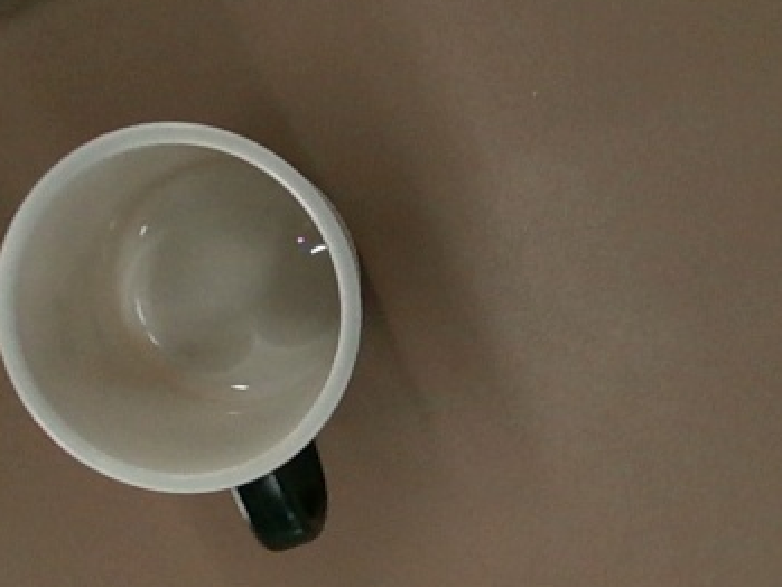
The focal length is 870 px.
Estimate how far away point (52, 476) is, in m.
0.317
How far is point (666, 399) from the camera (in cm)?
30.0
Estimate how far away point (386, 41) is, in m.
0.291
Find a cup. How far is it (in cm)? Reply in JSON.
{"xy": [180, 278], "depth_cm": 30.6}
